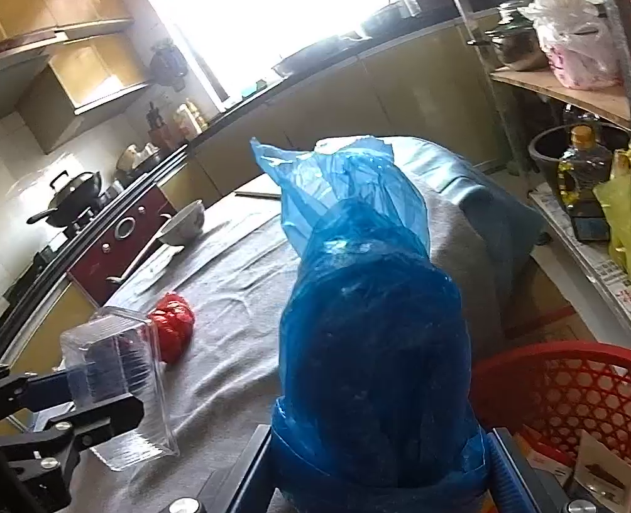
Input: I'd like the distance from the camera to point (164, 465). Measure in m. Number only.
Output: 0.264
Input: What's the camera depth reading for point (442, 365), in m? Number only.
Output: 0.087
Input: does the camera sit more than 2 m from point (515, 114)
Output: Nope
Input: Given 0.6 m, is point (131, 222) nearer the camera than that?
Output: Nope
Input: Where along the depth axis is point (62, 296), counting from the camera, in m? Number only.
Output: 0.890
